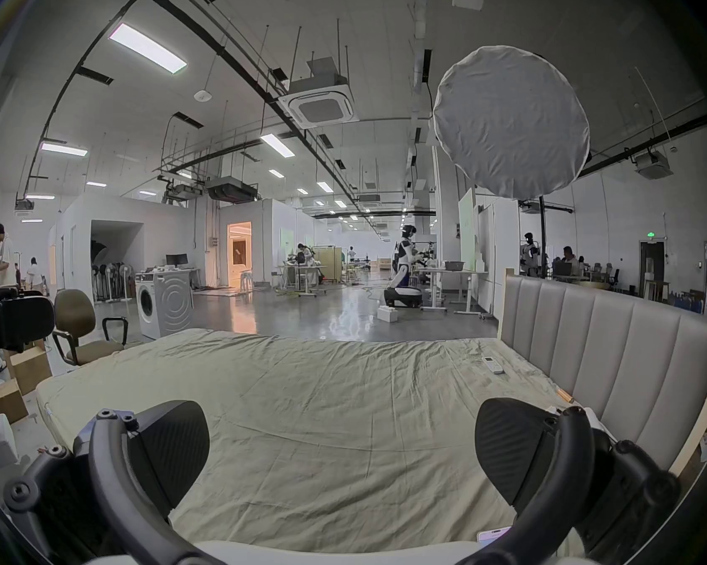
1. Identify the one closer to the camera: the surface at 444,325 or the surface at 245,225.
surface at 444,325
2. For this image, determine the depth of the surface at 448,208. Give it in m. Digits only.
5.71
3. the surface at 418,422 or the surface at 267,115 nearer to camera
surface at 418,422
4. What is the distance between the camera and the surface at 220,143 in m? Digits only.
5.90
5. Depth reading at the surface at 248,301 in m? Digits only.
5.29
